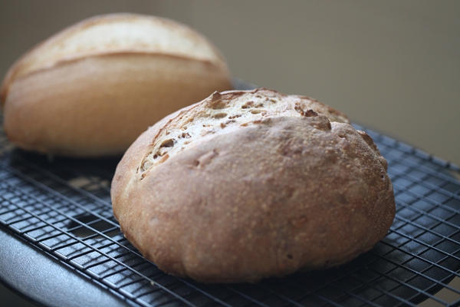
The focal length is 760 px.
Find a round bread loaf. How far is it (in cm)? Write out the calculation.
Position in the image: (251, 188)
Endpoints: (111, 193), (389, 183)
Apparent size = sqrt((389 - 111)**2 + (193 - 183)**2) = 278 px
Real size ~ 16.5 cm
Depth = focal length * real size / apparent size = 760 * 16.5 / 278 = 45.1 cm
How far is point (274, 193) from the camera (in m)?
0.435
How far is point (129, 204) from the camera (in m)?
0.471
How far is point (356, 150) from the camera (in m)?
0.471
